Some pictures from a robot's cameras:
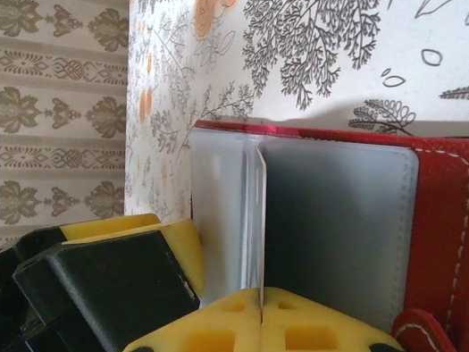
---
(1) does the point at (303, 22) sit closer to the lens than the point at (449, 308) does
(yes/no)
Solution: no
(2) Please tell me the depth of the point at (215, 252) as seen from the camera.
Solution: roughly 14.9 cm
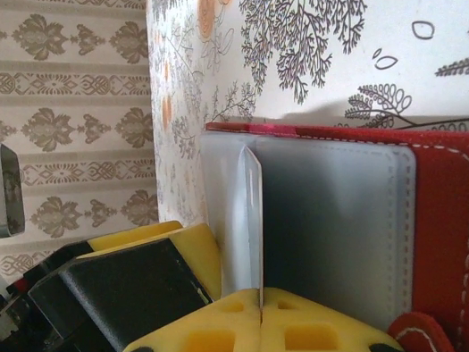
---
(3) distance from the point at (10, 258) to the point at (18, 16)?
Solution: roughly 37.1 cm
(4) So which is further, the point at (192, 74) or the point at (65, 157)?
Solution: the point at (65, 157)
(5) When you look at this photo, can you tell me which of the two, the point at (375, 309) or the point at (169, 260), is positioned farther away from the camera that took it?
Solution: the point at (169, 260)
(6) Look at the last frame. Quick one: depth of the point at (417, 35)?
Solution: roughly 6.1 cm
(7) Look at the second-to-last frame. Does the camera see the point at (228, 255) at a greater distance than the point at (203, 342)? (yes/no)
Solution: yes
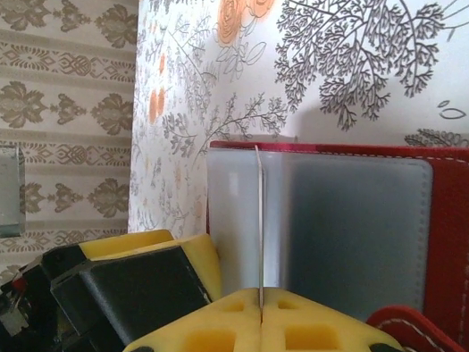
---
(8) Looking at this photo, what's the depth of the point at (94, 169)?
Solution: roughly 59.1 cm
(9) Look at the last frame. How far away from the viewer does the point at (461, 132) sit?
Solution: roughly 7.7 cm
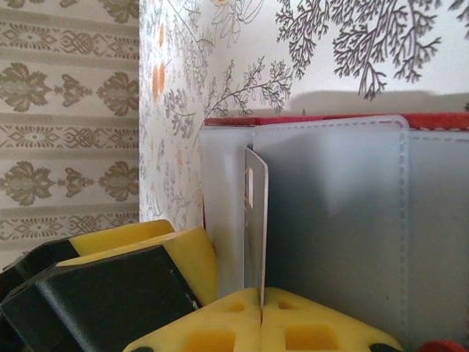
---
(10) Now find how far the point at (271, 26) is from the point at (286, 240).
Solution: roughly 7.5 cm
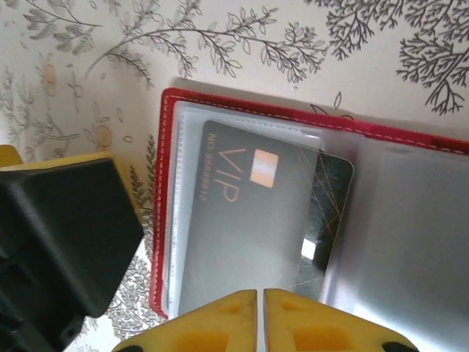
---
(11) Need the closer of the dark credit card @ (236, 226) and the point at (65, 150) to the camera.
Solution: the dark credit card @ (236, 226)
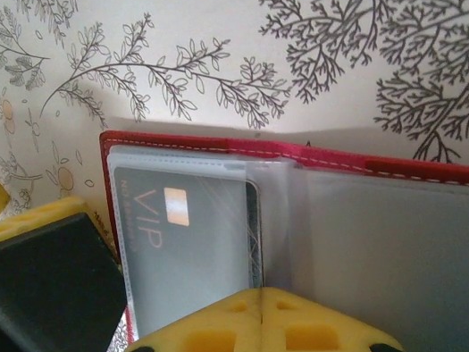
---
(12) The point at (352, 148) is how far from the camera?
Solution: roughly 8.0 cm
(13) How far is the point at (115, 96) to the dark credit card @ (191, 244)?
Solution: roughly 6.2 cm
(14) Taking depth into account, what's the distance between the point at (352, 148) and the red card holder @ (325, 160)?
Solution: roughly 0.7 cm
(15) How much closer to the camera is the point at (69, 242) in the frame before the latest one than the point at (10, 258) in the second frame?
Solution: 44.8 cm
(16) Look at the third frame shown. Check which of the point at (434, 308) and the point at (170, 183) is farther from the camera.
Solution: the point at (170, 183)
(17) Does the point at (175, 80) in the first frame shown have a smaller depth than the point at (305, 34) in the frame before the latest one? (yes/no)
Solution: no
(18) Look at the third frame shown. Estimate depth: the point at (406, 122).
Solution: roughly 9.0 cm
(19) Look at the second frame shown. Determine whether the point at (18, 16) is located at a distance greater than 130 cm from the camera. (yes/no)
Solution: no
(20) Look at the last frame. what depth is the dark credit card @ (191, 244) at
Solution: roughly 11.1 cm
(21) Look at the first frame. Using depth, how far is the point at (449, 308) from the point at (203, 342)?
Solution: roughly 4.8 cm
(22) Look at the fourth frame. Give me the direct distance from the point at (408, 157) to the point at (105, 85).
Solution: roughly 55.7 cm
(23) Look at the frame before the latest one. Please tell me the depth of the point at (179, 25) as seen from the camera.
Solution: roughly 13.9 cm
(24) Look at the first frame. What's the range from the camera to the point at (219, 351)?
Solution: roughly 7.2 cm
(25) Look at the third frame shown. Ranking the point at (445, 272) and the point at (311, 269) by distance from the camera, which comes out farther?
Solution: the point at (311, 269)
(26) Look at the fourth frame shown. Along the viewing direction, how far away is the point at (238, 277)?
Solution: roughly 13.2 cm
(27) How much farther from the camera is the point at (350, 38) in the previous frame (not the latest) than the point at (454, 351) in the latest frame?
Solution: 2.6 cm
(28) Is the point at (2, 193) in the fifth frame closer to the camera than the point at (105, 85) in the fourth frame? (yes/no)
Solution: yes
